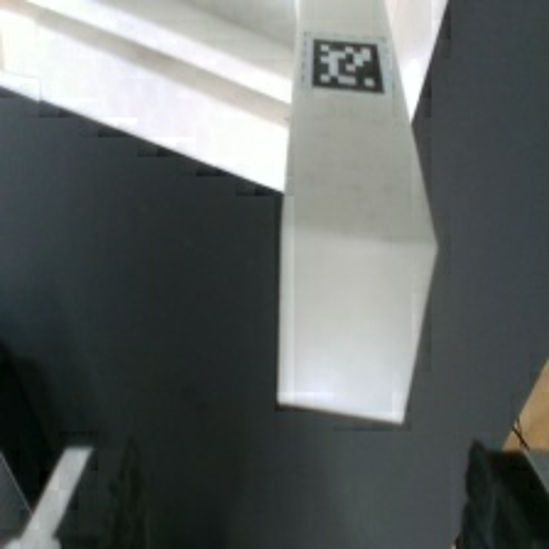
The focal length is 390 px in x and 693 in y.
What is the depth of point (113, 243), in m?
0.239
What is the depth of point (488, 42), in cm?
20.8
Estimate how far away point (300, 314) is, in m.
0.083
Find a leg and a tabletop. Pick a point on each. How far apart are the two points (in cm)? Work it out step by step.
Leg: pixel (356, 246), depth: about 7.7 cm
Tabletop: pixel (148, 74), depth: about 17.8 cm
Offset in the image plane: about 8.9 cm
Depth offset = 17.8 - 7.7 = 10.1 cm
Distance = sqrt(offset in the image plane^2 + depth offset^2) = sqrt(8.9^2 + 10.1^2) = 13.5 cm
